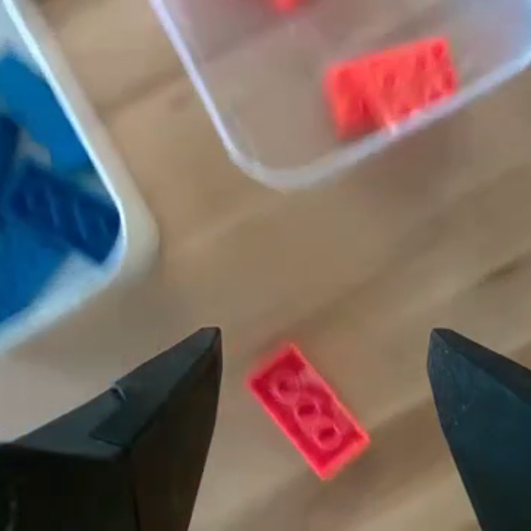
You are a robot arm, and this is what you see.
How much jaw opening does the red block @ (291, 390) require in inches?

roughly 1.2 in

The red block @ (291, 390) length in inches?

roughly 2.5 in

